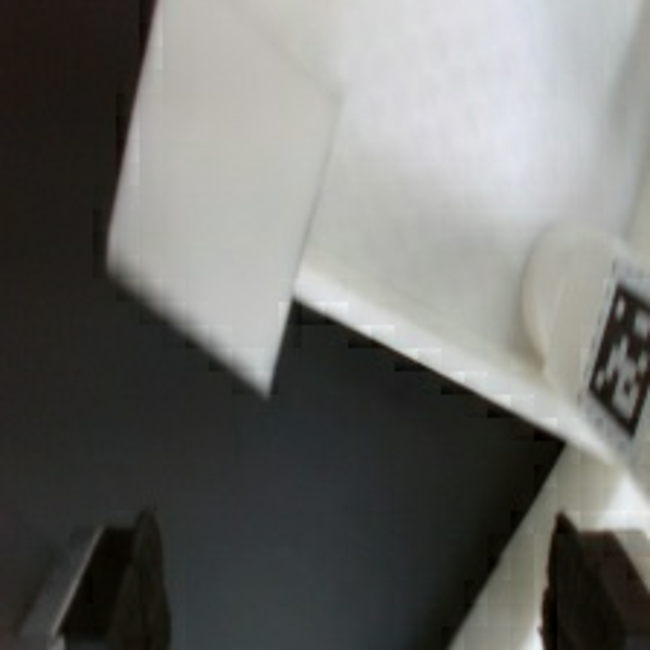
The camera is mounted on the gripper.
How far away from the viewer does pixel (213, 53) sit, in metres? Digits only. 0.073
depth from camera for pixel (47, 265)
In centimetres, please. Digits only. 17.5
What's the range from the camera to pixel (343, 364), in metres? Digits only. 0.185
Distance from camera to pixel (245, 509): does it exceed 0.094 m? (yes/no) Yes.
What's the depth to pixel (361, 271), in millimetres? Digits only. 176
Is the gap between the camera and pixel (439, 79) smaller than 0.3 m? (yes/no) Yes.
